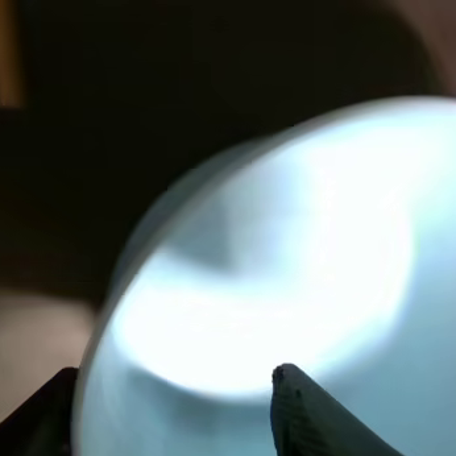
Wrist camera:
> For the tool to point directly at the white bowl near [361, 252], does it move up or down in the camera picture? Answer in JSON.
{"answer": "up"}
> what sideways move puts the gripper in line with the white bowl? Measure in inches. Answer in JSON. Positive means right.
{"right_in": 2.3}
> Approach-axis distance from fingertips to the white bowl, please. Measure in inches. Answer in JSON.
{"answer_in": 1.7}
